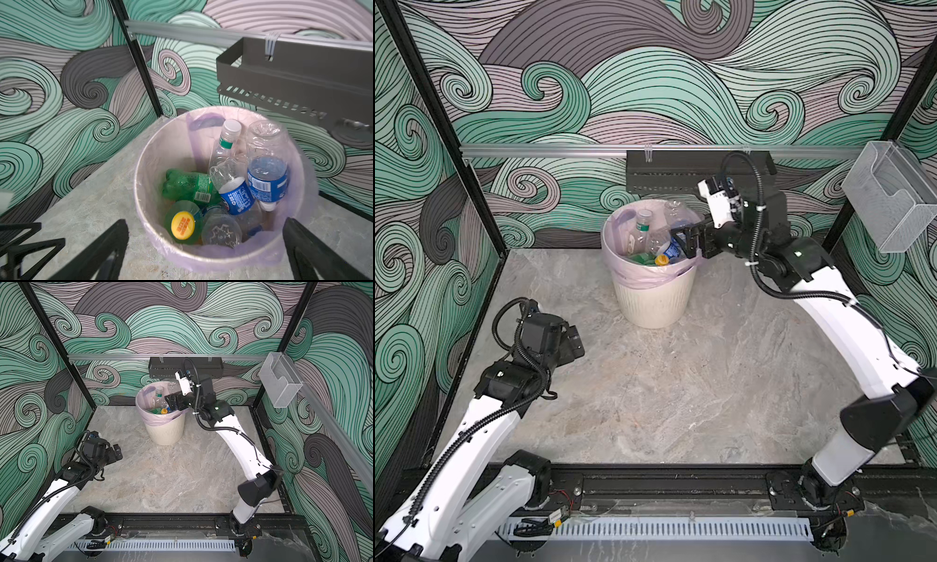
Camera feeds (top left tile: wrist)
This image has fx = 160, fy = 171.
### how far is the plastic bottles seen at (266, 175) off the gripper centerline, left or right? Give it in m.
right by 0.106 m

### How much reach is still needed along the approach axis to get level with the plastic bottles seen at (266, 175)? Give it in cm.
14.5 cm

